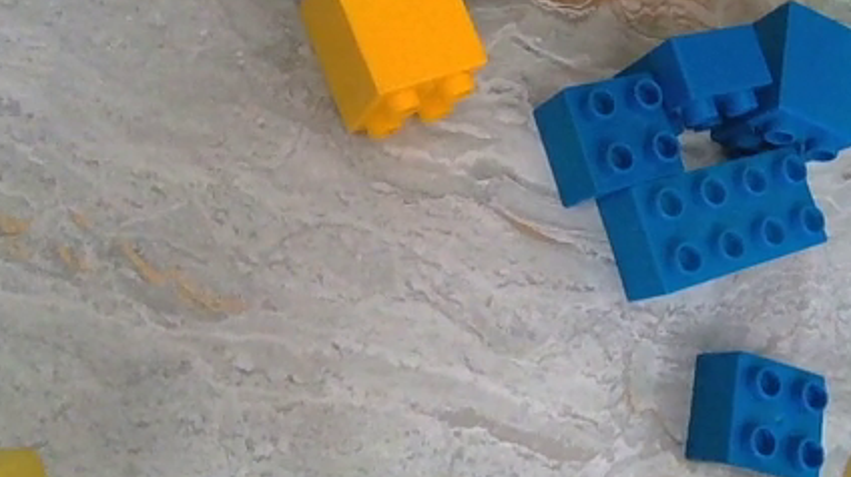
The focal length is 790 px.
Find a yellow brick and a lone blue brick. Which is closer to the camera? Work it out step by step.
Yellow brick: at (392, 29), depth ~ 19.3 cm
Lone blue brick: at (757, 415), depth ~ 21.9 cm
Depths: 19.3 < 21.9
Closer to the camera: yellow brick
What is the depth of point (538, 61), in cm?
24.3
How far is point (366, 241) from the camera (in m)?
0.211
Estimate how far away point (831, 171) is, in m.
0.274
